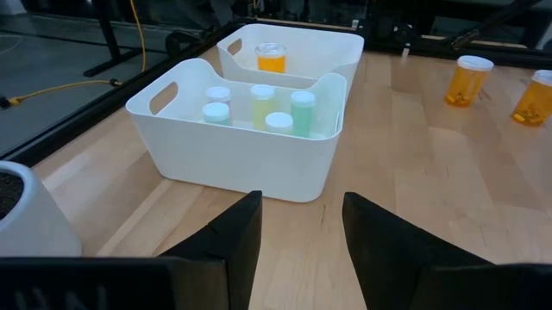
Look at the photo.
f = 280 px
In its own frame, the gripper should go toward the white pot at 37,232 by 0.160 meters to the left and 0.048 meters down.
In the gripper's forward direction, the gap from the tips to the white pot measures 0.049 meters.
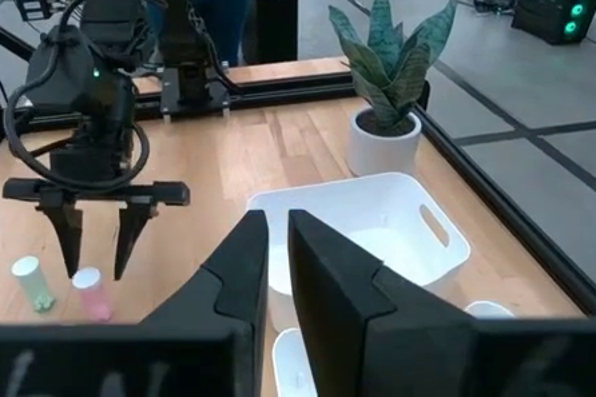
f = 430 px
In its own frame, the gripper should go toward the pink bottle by 0.159 meters to the left and 0.206 meters down.
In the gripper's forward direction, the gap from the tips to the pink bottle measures 0.251 meters.
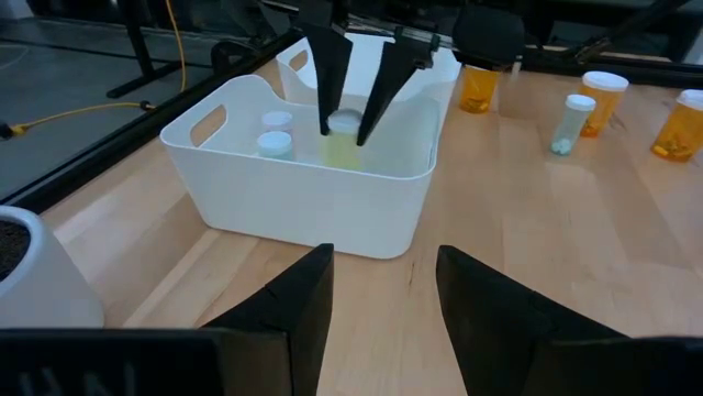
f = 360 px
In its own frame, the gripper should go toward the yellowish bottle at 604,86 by 0.266 meters to the right and 0.042 meters up.
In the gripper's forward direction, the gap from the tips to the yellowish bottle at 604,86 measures 0.316 meters.
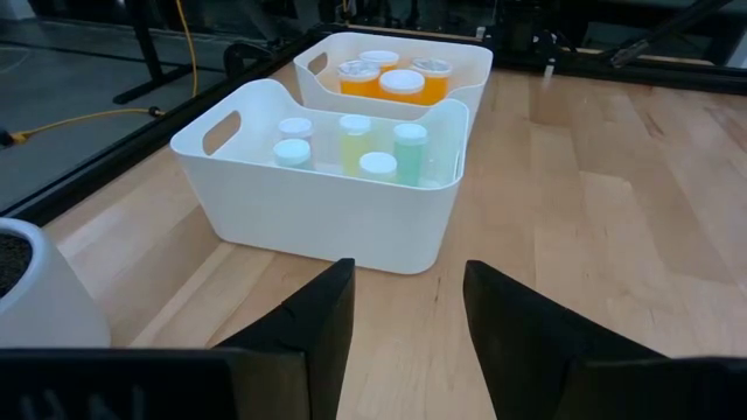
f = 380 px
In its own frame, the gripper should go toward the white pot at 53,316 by 0.161 meters to the left and 0.049 meters down.
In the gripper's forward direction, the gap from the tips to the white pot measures 0.050 meters.
